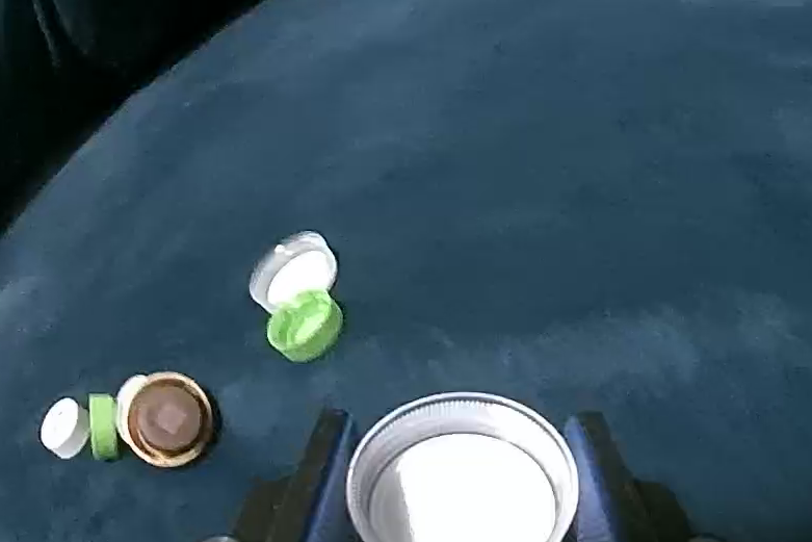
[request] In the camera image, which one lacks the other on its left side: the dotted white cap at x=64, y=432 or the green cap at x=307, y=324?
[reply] the dotted white cap
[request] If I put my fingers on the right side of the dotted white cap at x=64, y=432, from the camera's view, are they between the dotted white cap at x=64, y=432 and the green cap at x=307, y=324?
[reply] yes
